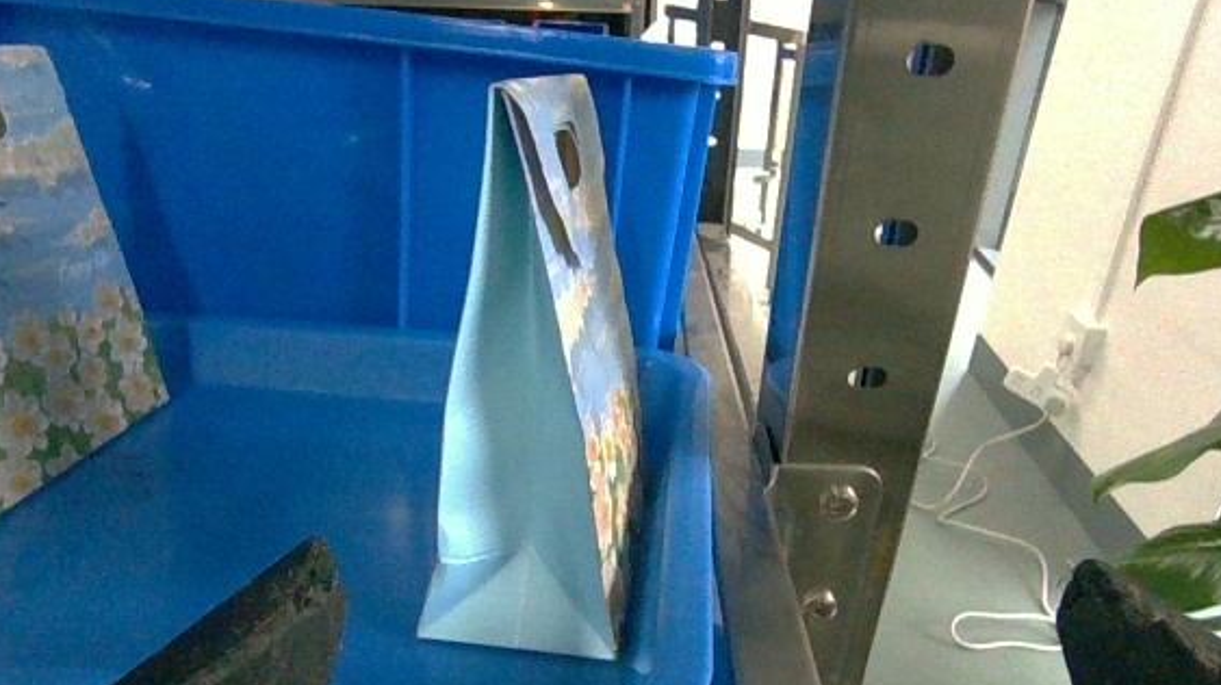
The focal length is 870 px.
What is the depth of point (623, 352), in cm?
31.7
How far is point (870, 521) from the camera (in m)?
0.315
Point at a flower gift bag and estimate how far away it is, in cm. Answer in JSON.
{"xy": [33, 365], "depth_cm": 31.8}
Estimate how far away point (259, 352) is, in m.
0.418
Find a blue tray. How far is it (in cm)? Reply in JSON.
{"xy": [298, 432], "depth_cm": 38.1}
